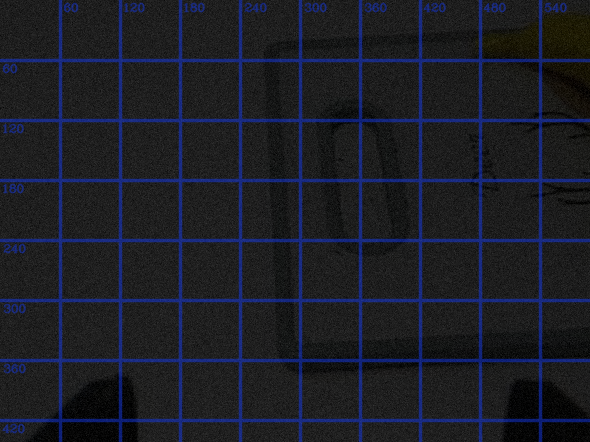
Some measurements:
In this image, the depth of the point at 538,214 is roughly 47.0 cm.
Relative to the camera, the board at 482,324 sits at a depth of 42.8 cm.
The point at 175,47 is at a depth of 57.4 cm.
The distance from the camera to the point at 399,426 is 39.8 cm.
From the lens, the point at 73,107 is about 53.9 cm away.
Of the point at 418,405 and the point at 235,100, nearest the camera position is the point at 418,405.
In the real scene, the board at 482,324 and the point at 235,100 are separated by 20.4 cm, point to point.
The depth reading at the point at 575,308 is 43.2 cm.
